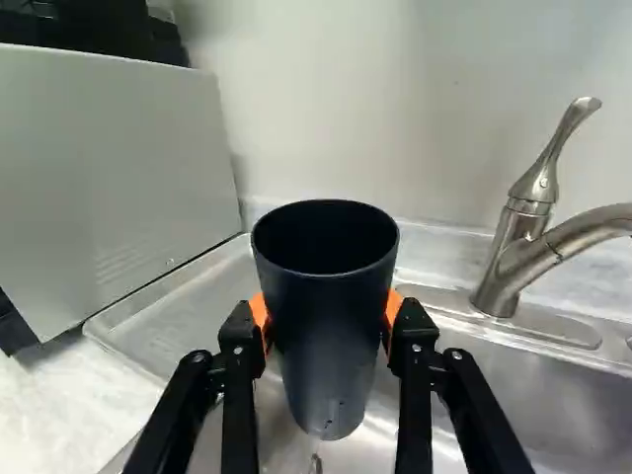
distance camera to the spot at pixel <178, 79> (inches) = 13.5
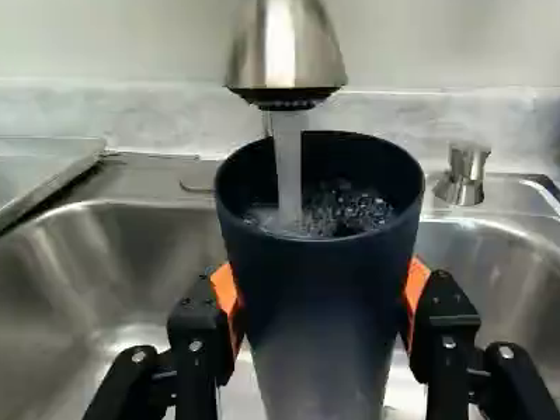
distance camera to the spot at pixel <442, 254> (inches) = 12.4
